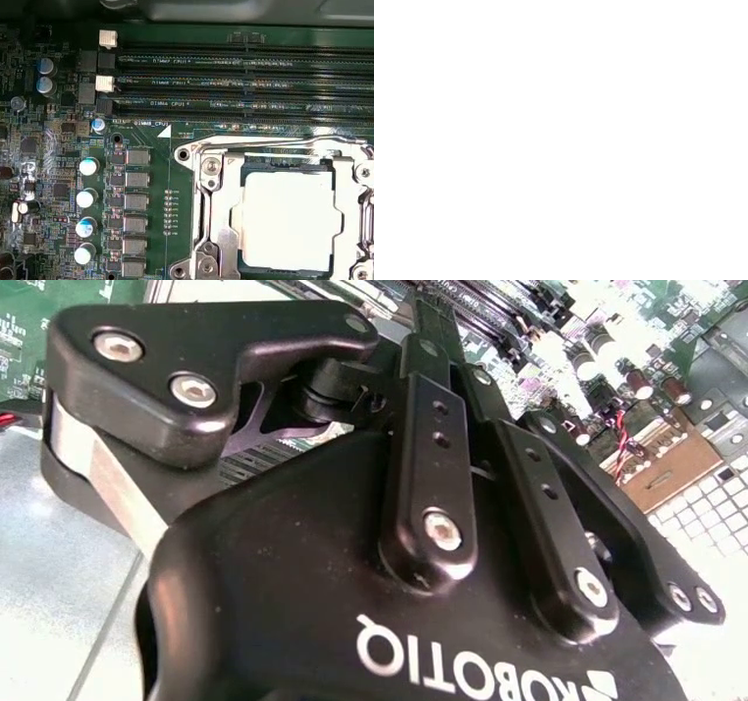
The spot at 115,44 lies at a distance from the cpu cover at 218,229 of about 9.5 centimeters.
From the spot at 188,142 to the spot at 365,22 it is 9.9 centimeters.
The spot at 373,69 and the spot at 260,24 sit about 5.6 centimeters from each other.
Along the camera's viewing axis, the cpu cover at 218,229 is 18.0 centimeters out.
